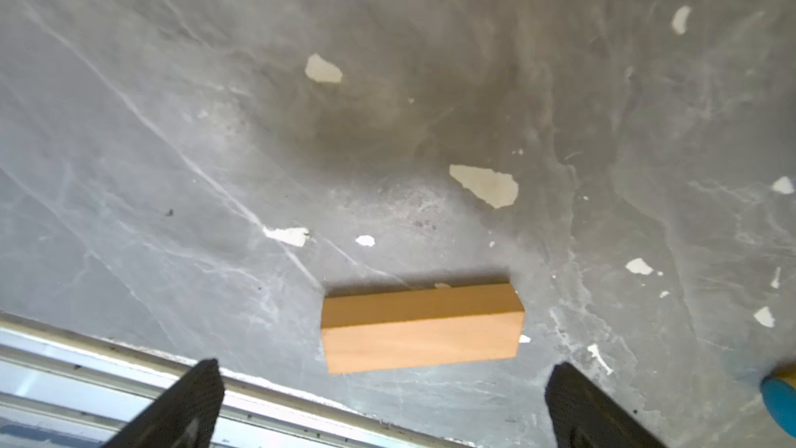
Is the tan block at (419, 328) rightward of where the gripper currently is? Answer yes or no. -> yes
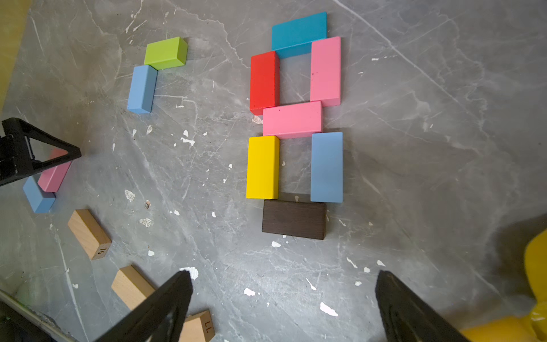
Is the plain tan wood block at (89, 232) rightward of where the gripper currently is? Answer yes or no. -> no
